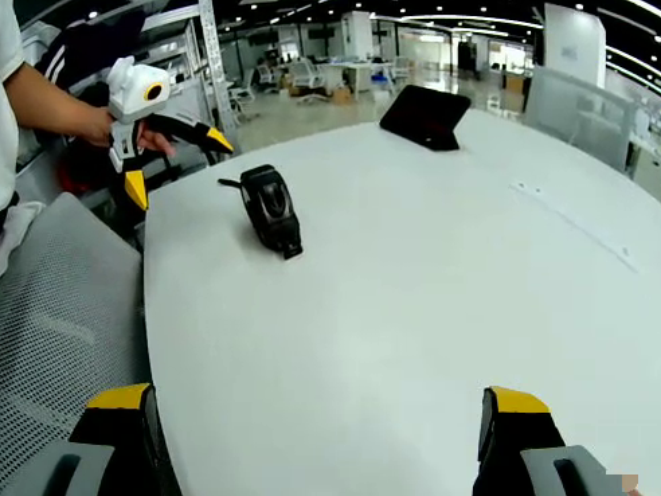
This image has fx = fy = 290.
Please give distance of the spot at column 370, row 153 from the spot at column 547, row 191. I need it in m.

0.355 m

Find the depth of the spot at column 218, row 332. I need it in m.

0.242 m

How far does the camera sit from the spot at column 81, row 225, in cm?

25.4 cm

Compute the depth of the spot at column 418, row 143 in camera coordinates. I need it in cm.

56.9 cm

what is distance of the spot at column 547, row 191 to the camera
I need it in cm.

40.5 cm

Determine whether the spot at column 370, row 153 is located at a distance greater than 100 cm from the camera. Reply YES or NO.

NO

